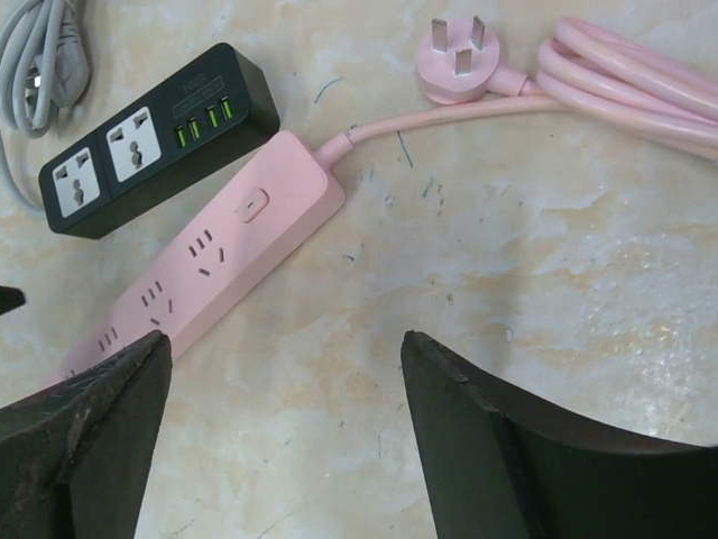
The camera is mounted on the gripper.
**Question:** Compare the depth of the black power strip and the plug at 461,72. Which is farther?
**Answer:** black power strip

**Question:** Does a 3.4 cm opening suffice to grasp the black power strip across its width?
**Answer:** No.

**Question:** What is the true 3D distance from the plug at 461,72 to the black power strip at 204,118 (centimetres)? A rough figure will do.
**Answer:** 13

